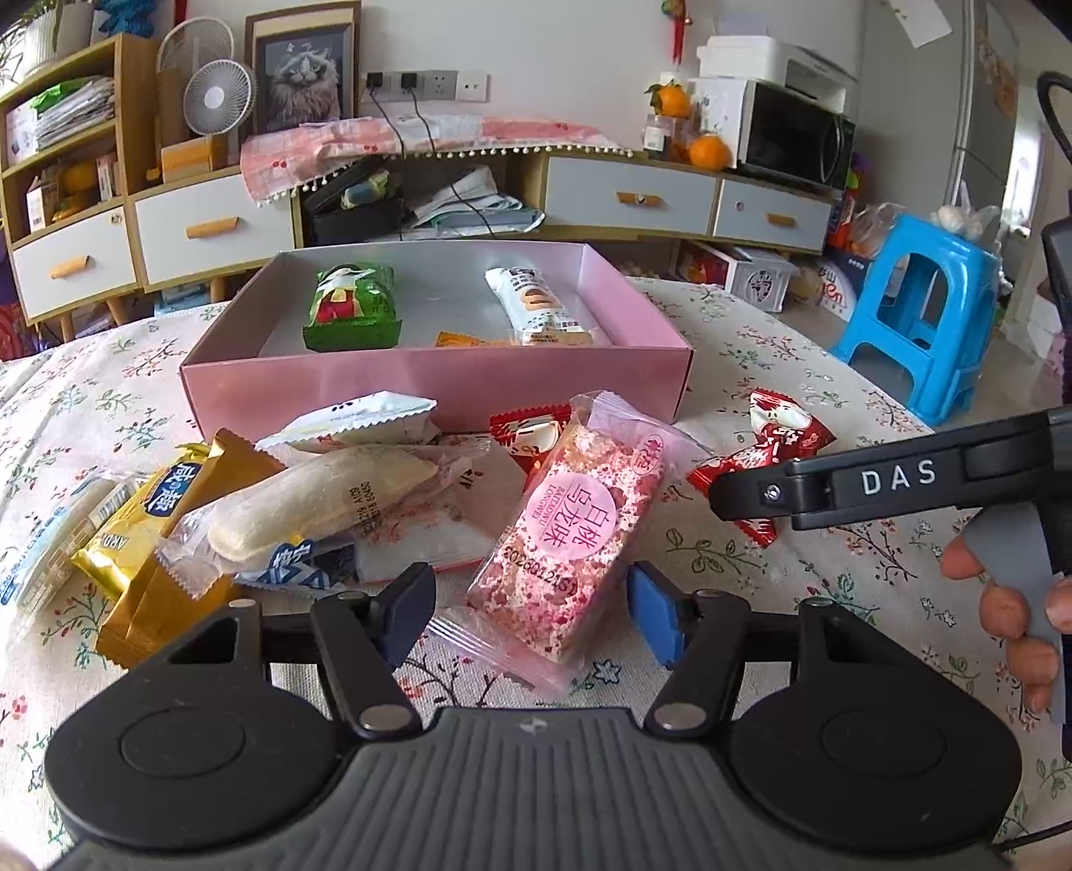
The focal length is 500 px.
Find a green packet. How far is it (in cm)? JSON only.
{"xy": [352, 305], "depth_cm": 25.4}
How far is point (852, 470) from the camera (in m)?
0.124
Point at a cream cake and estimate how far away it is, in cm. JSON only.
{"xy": [314, 503], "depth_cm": 14.0}
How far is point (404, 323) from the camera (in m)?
0.327
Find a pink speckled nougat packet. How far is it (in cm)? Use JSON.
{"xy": [570, 528], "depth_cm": 13.9}
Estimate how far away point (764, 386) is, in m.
0.301
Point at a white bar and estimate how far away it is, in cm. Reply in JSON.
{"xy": [536, 305], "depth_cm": 29.8}
